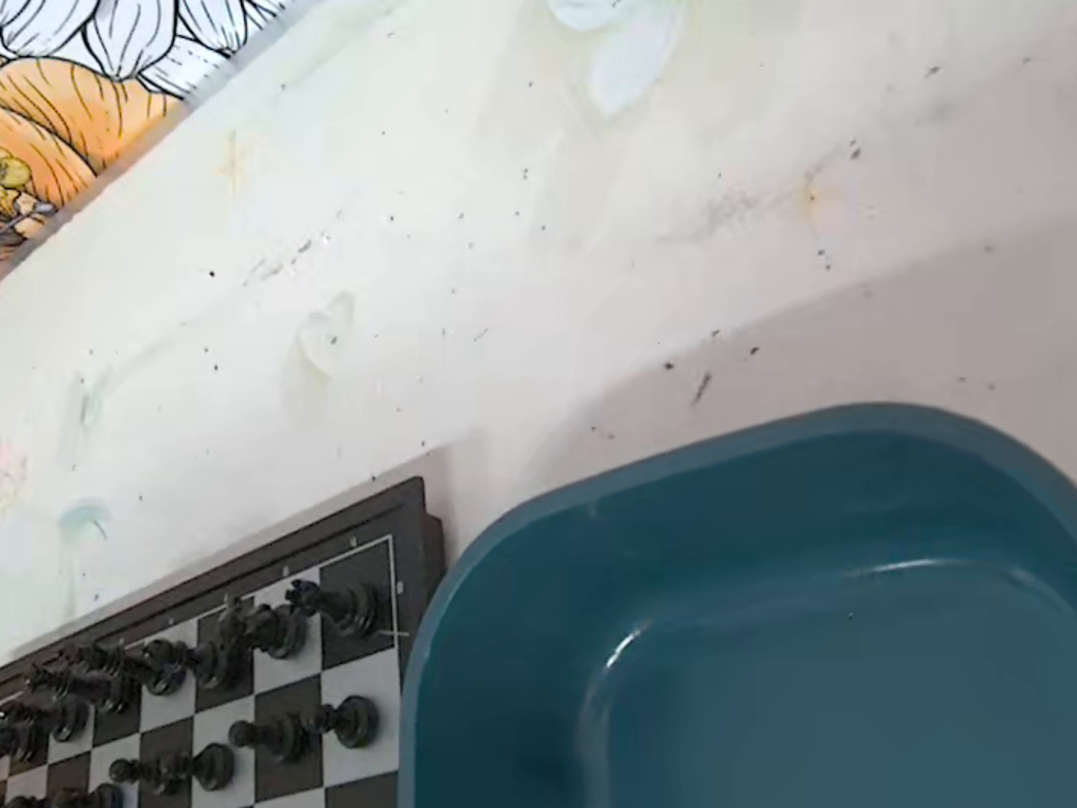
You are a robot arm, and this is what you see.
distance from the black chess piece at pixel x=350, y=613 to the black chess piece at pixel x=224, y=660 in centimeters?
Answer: 6.7 cm.
